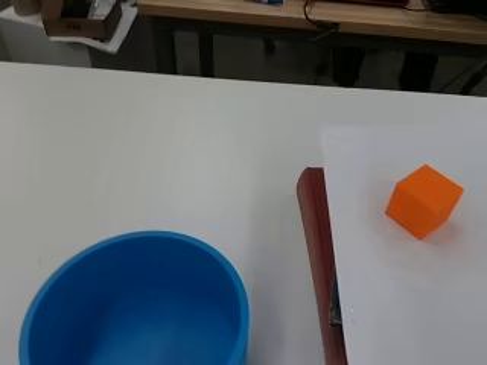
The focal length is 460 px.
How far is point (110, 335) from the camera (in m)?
0.436
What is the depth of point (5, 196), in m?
0.575
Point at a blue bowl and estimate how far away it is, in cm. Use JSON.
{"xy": [136, 303], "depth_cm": 44.8}
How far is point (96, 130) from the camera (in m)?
0.665
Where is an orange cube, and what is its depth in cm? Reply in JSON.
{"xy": [423, 201], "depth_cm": 38.3}
